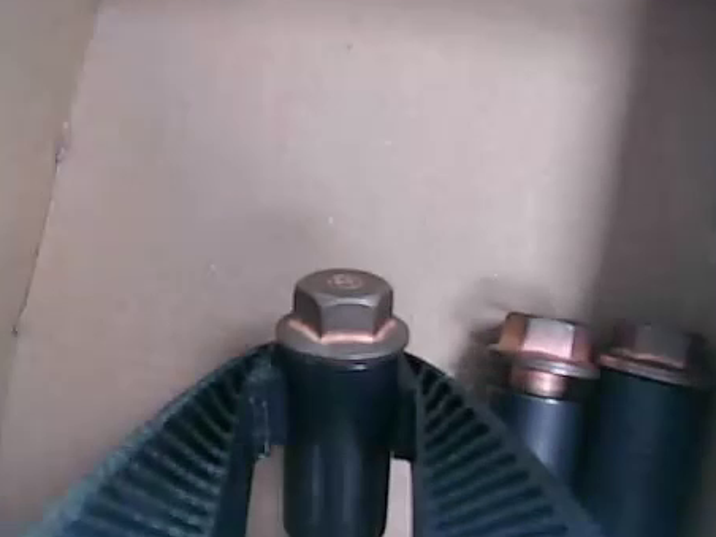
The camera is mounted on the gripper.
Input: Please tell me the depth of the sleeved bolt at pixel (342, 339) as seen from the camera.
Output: about 12.0 centimetres
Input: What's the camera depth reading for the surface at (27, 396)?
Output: about 16.6 centimetres
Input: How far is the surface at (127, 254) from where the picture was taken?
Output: about 16.7 centimetres
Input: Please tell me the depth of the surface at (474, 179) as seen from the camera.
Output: about 15.8 centimetres
